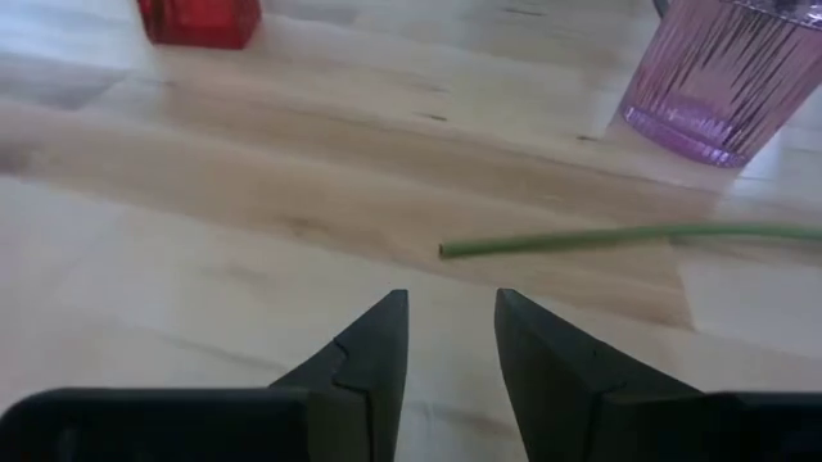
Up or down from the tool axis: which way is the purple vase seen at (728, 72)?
Up
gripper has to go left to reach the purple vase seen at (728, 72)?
No
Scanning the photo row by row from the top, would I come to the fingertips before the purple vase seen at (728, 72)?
No
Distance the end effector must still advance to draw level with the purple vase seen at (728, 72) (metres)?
0.098 metres
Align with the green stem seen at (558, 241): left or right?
Right
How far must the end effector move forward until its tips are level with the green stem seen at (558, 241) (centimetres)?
5.3 centimetres
